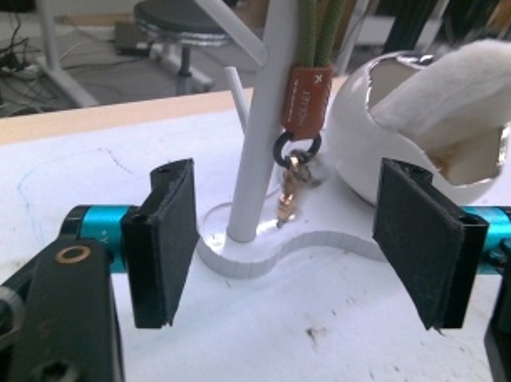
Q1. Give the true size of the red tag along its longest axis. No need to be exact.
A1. Approx. 3cm

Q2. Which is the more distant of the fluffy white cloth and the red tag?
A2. The fluffy white cloth

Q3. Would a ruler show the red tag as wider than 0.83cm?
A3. Yes

